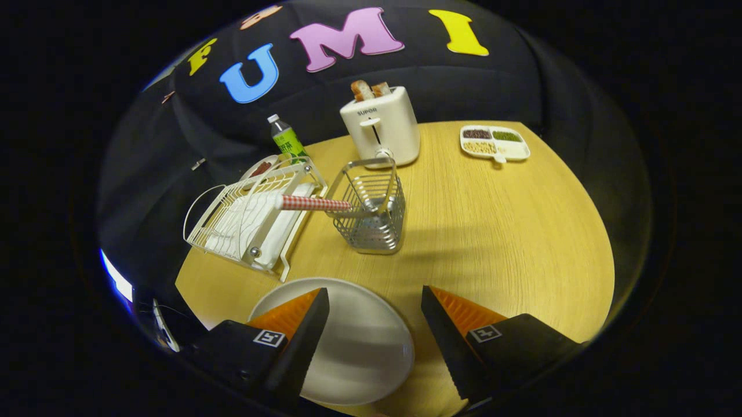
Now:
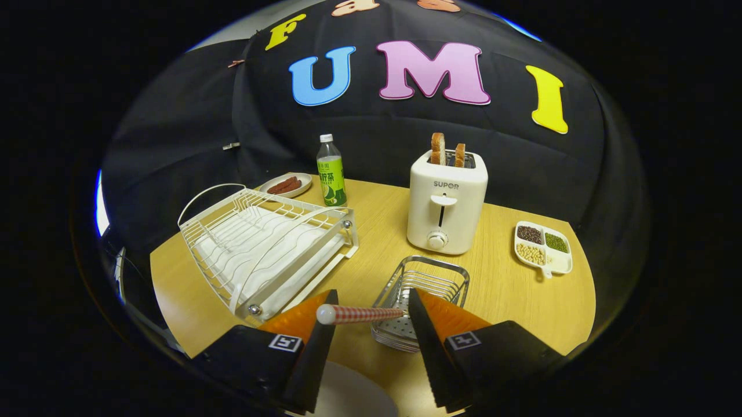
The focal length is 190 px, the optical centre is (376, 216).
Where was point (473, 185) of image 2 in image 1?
[391, 103]
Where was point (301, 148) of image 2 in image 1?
[260, 139]
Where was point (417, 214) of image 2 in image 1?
[358, 141]
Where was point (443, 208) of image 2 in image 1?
[374, 129]
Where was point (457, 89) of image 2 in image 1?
[371, 45]
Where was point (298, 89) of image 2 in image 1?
[235, 92]
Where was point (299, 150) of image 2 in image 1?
[259, 140]
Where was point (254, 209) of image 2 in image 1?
[240, 199]
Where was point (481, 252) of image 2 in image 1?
[431, 157]
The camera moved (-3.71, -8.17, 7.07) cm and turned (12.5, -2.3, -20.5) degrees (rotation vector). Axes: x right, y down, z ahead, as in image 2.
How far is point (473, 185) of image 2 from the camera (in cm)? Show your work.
In image 1: (391, 103)
Lens distortion: too large to triangulate
Estimated depth ≈ 23.3 cm
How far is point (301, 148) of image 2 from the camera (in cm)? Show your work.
In image 1: (260, 139)
Lens distortion: too large to triangulate
Estimated depth ≈ 74.4 cm
